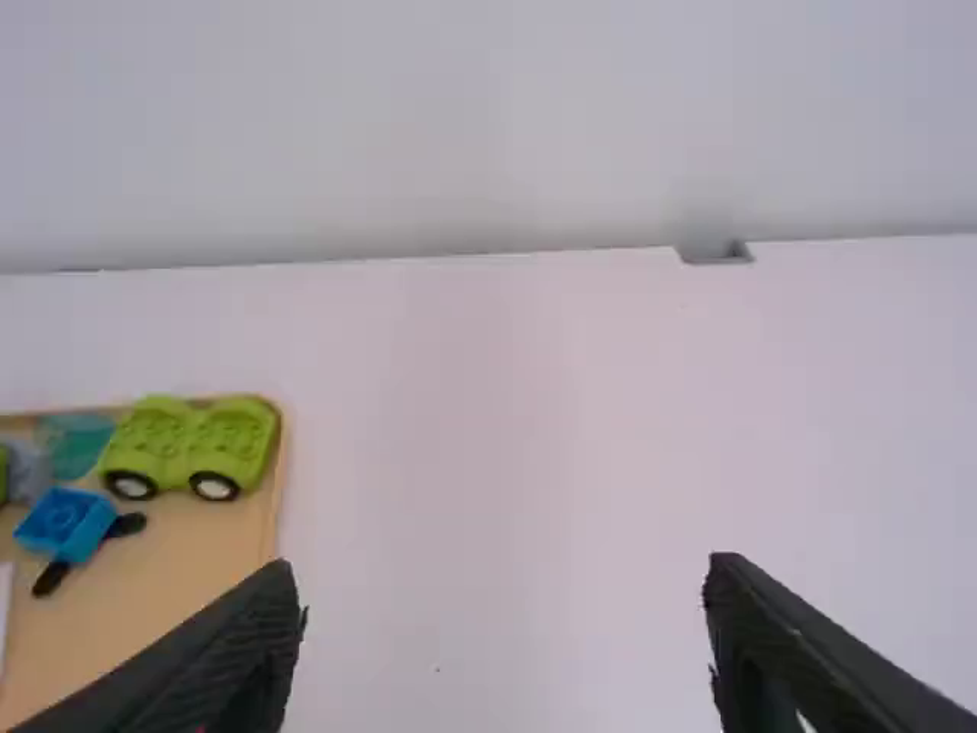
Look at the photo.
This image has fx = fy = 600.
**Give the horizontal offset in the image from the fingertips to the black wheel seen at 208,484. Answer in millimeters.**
The left/right displacement of the black wheel seen at 208,484 relative to the tool tip is 170mm left.

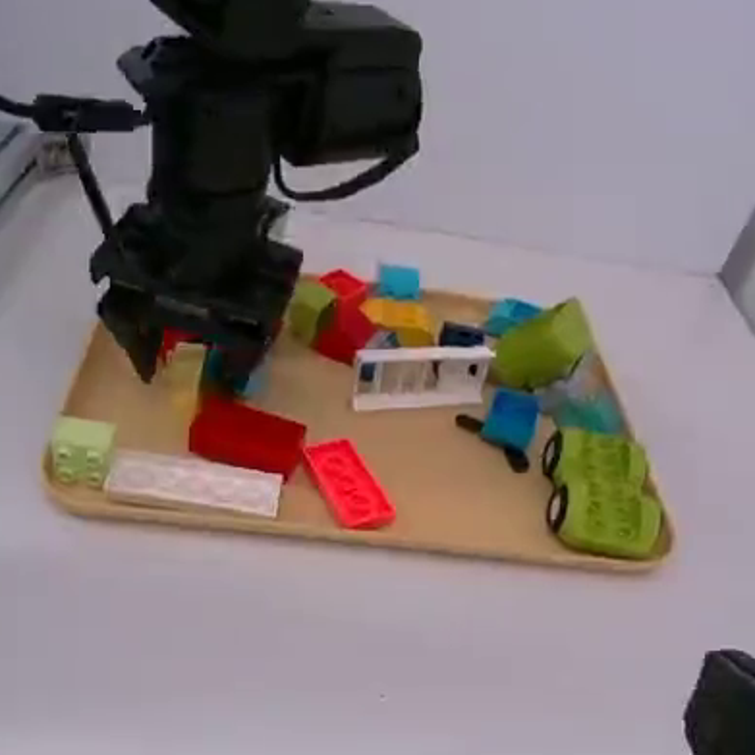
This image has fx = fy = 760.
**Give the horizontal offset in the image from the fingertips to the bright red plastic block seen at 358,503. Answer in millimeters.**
The left/right displacement of the bright red plastic block seen at 358,503 relative to the tool tip is 15mm right.

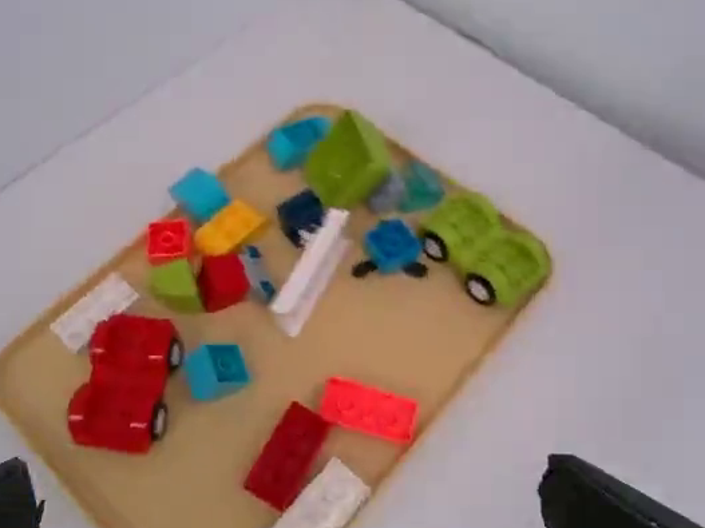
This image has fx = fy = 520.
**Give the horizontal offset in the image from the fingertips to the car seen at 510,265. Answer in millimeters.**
The left/right displacement of the car seen at 510,265 relative to the tool tip is 168mm right.

